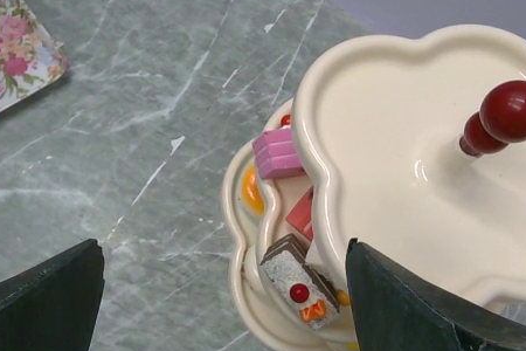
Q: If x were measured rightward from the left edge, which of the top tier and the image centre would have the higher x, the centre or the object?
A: The object.
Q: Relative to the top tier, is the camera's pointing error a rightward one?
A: No.
